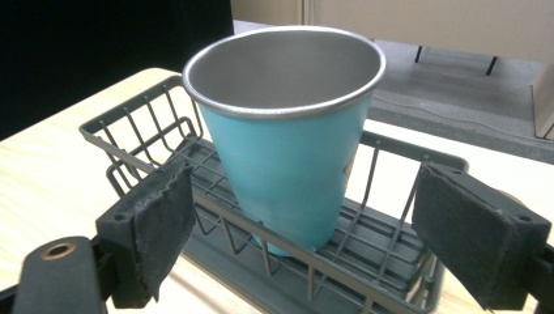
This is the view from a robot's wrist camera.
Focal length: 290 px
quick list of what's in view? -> A teal metal cup, a dark wire rack and the black gripper fingers, on a light table.
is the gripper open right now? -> yes, it's open
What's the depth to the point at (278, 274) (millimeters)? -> The depth is 196 mm.
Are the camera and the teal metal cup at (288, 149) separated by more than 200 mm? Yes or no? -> No.
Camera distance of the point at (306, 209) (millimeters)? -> Close to 138 mm.
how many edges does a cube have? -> 12 edges
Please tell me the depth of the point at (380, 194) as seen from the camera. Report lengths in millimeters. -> About 269 mm.
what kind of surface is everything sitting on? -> a light wood tabletop
